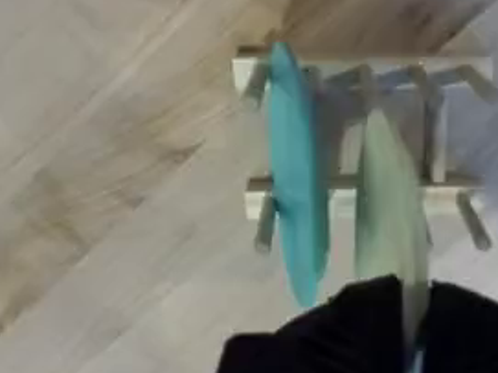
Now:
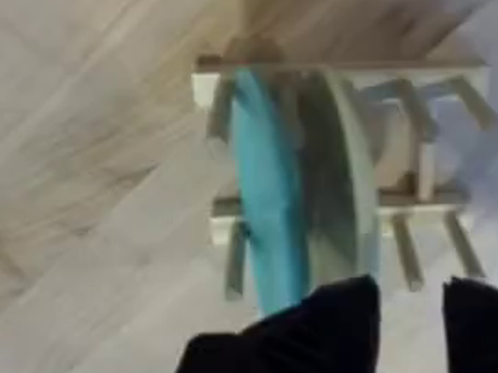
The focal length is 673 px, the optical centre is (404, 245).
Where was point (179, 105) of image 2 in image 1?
[223, 89]
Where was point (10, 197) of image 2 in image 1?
[76, 168]
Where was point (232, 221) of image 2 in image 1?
[264, 198]
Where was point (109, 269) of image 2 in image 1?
[156, 239]
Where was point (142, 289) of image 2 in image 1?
[184, 260]
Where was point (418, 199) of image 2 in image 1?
[431, 180]
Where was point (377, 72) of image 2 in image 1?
[395, 60]
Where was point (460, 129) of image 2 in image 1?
[470, 117]
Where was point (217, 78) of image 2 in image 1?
[255, 63]
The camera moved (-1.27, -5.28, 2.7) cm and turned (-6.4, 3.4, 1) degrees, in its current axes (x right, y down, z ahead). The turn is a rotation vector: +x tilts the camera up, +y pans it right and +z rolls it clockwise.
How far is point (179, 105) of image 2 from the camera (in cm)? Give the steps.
Match in image 1: (223, 89)
Lens distortion: small
Corrected for the turn = (223, 89) rotated by (6.4, -3.4, -1) degrees = (169, 7)
Parallax in y = 7 - 105 = -98 px
Pixels from centre = 7 - 245 = -238 px
Depth = (focal length · move down - pixels from centre · move ahead) / parallax = (673 · (-5.28) - (-238) · 2.7) / (-98) = (-3553.44 - (-642.6)) / (-98) = -2910.84 / (-98) = 29.7 cm
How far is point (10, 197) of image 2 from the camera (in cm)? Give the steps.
Match in image 1: (76, 168)
Lens distortion: small
Corrected for the turn = (76, 168) rotated by (6.4, -3.4, -1) degrees = (16, 93)
Parallax in y = 93 - 197 = -104 px
Pixels from centre = 93 - 245 = -152 px
Depth = (focal length · move down - pixels from centre · move ahead) / parallax = (673 · (-5.28) - (-152) · 2.7) / (-104) = (-3553.44 - (-410.4)) / (-104) = -3143.04 / (-104) = 30.2 cm
